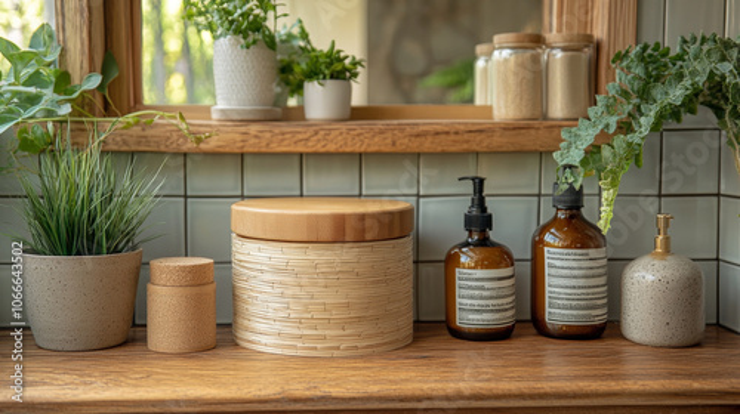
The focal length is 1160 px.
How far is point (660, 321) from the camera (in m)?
1.292
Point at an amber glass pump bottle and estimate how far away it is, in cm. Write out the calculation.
Position in the image: (569, 272)
Endpoints: (569, 187), (570, 337)
Span in pixels = √((570 - 569)² + (337 - 187)²) = 150 px
Actual span ≈ 17.2 cm
Distance from the camera = focal length · actual span / span in pixels = 1160 · 17.2 / 150 = 133.0 cm
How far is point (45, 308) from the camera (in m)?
1.256
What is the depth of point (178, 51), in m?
1.441
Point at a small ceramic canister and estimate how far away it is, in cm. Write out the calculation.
Position in the image: (181, 305)
Endpoints: (179, 352), (182, 258)
Span in pixels = √((182 - 179)² + (352 - 258)²) = 94 px
Actual span ≈ 10.3 cm
Distance from the camera = focal length · actual span / span in pixels = 1160 · 10.3 / 94 = 127.1 cm
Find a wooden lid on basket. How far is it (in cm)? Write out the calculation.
Position in the image: (321, 219)
Endpoints: (231, 218), (413, 219)
Span in pixels = √((413 - 231)² + (219 - 218)²) = 182 px
Actual span ≈ 19.6 cm
Distance from the camera = focal length · actual span / span in pixels = 1160 · 19.6 / 182 = 124.9 cm
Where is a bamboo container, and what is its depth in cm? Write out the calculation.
Position in the image: (323, 275)
Endpoints: (233, 271), (412, 280)
Span in pixels = √((412 - 233)² + (280 - 271)²) = 179 px
Actual span ≈ 19.3 cm
Distance from the camera = focal length · actual span / span in pixels = 1160 · 19.3 / 179 = 125.1 cm
